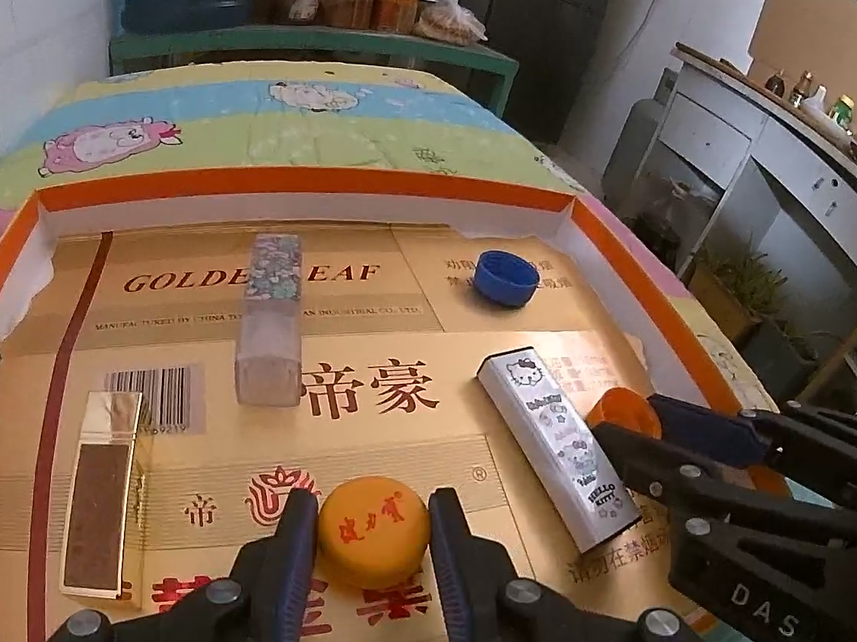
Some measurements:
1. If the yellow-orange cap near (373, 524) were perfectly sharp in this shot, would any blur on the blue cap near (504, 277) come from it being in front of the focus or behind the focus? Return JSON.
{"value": "behind the focus"}
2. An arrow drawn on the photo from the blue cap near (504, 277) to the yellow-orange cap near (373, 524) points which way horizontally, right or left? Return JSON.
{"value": "left"}
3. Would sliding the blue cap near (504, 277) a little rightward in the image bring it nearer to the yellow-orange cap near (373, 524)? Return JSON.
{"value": "no"}
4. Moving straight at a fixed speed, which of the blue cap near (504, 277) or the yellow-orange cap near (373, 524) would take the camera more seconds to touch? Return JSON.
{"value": "the blue cap"}
